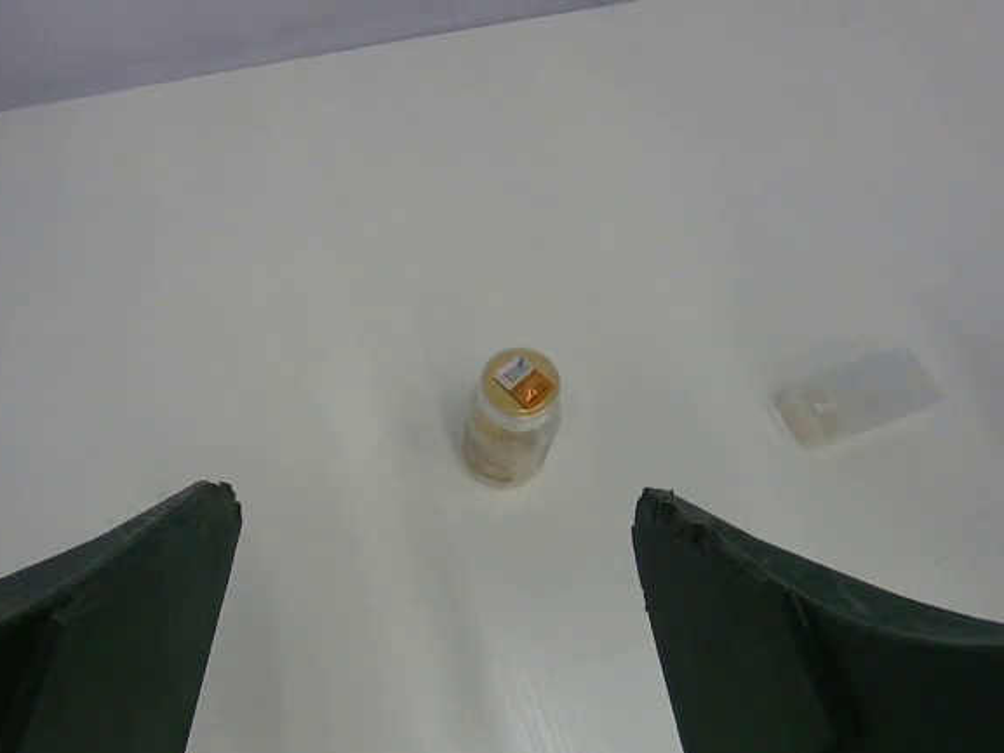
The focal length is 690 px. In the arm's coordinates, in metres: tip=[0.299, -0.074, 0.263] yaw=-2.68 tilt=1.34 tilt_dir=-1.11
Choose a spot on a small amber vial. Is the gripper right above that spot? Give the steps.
Small amber vial: pixel (514, 400)
Spot straight below the gripper: (436, 657)
Error right in the image ~ 0.038 m
Error up in the image ~ 0.105 m
Image right, in the arm's axes = (cos(yaw), sin(yaw)) = (cos(-2.68), sin(-2.68)) = (-0.895, -0.445)
Image up, in the arm's axes = (-sin(yaw), cos(yaw)) = (0.445, -0.895)
Move = error right * image right + error up * image up = 0.038 * (-0.895, -0.445) + 0.105 * (0.445, -0.895) = (0.013, -0.111) m
Target = tip + move = (0.299, -0.074) + (0.013, -0.111) = (0.312, -0.185) m
Distance to move = sqrt(0.013**2 + (-0.111)**2) = 0.112 m
Lined up (within 0.02 m)? 0.112 >= 0.02, so no
